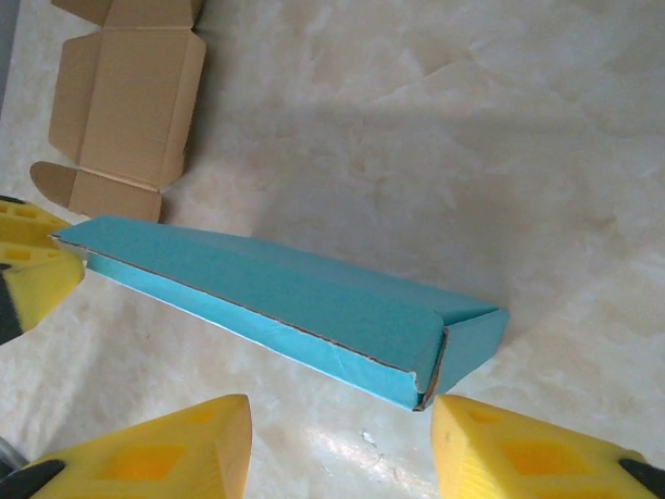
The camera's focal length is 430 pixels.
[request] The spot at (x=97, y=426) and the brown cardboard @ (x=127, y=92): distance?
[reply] approx 13.4 inches
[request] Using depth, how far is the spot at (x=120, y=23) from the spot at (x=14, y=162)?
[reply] Roughly 9.8 inches in a straight line.
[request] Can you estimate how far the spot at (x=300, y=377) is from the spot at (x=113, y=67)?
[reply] 15.1 inches or so.
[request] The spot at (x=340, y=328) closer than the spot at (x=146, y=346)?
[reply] yes
